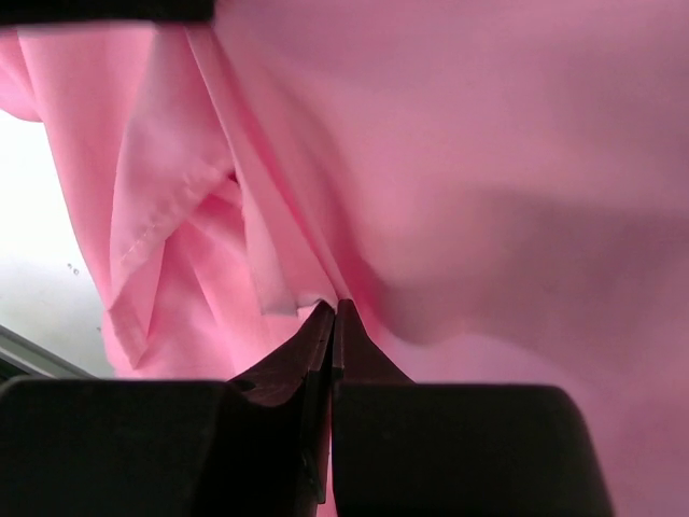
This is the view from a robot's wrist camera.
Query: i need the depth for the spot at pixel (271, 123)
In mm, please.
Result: 144
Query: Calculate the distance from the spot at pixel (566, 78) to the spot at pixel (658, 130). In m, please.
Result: 0.027
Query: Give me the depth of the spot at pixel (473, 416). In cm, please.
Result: 3.2
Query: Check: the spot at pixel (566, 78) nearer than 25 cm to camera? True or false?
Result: true
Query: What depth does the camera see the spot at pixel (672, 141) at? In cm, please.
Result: 10.7
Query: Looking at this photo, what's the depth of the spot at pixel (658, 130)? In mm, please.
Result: 107
